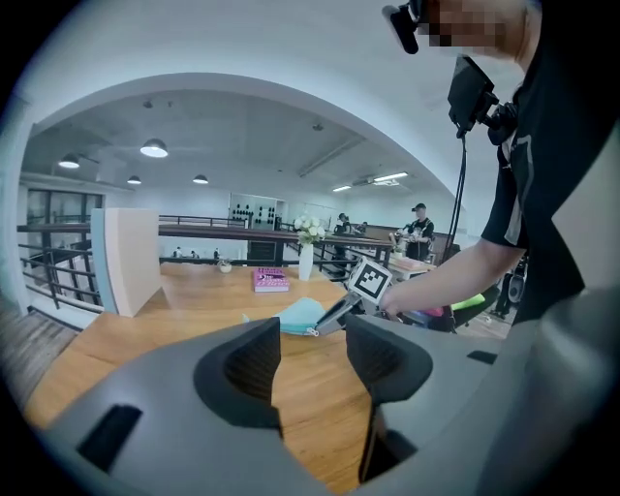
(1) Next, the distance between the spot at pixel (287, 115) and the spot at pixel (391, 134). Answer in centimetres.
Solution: Measured point to point, the spot at pixel (287, 115) and the spot at pixel (391, 134) are 250.8 cm apart.
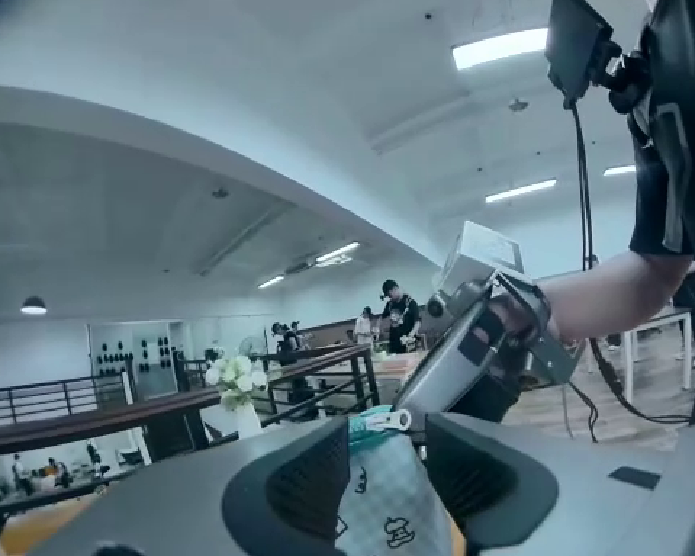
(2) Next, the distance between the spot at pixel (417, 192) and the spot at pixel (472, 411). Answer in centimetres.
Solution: Measured point to point, the spot at pixel (417, 192) and the spot at pixel (472, 411) are 431.2 cm apart.
